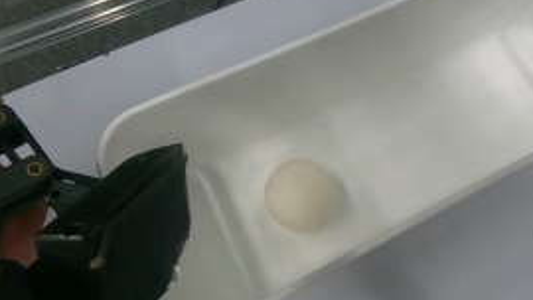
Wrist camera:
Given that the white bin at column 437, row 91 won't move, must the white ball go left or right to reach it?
Right.
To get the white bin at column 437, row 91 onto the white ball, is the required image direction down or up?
Down.
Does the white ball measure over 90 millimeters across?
No.
